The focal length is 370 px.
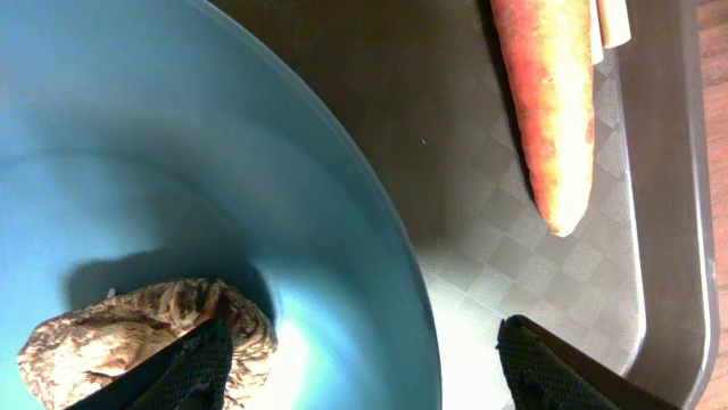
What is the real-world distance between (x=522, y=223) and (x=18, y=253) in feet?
0.53

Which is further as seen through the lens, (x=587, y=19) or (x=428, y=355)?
(x=587, y=19)

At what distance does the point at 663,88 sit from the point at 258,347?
150 mm

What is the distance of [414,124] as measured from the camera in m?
0.12

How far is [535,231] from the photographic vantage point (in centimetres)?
12.7

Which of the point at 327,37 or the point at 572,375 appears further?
the point at 327,37

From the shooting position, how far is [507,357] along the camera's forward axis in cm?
9.7

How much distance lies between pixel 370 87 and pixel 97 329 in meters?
0.10

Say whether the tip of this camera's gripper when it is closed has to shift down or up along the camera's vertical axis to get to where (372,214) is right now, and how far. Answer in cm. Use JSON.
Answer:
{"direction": "up", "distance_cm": 3.2}

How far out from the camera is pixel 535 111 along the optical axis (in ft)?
0.35

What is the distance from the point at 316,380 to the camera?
115 millimetres

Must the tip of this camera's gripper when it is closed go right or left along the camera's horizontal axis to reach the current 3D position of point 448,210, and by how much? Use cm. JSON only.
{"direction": "right", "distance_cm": 2.8}

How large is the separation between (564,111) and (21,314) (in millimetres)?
176

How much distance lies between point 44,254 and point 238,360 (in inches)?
2.79

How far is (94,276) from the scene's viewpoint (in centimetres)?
11.4

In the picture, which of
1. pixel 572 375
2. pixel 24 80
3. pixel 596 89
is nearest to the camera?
pixel 572 375

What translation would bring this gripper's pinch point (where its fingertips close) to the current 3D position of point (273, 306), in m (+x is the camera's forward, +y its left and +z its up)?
(0.019, 0.028, 0.003)

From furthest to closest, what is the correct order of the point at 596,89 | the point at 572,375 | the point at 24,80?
the point at 596,89 > the point at 24,80 > the point at 572,375

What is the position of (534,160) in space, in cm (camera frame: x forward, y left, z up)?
(11.2, -5.1, 1.4)

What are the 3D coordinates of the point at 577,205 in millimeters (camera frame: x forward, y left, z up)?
(114, -66, 0)

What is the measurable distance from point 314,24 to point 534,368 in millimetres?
109

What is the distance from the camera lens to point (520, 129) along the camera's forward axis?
11.5cm

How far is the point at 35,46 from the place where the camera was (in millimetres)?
84

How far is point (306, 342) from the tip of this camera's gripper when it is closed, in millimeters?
26

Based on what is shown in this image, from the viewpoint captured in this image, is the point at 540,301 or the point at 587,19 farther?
the point at 540,301

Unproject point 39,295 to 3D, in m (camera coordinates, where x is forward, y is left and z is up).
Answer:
(0.114, 0.103, -0.028)

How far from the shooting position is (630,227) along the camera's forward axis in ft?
0.43
